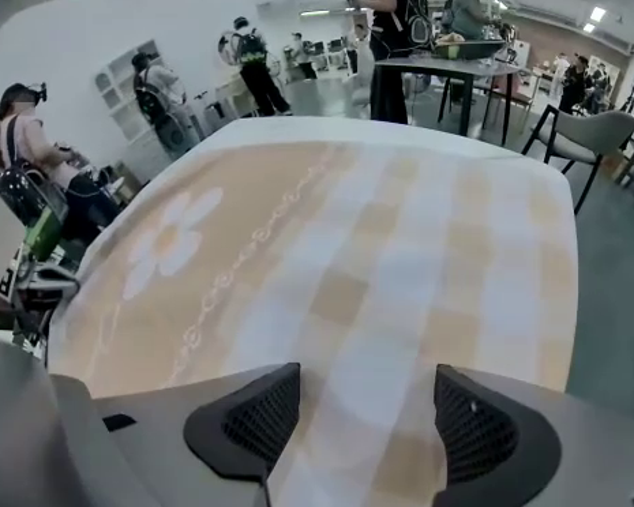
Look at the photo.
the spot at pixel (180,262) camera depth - 202 mm.
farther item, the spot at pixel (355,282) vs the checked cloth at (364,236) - The checked cloth at (364,236).
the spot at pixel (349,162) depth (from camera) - 217 mm.
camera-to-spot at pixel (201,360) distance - 129 mm.
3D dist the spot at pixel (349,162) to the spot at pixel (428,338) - 194 mm.
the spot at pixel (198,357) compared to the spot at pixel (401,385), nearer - The spot at pixel (401,385).
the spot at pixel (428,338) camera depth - 94 mm.
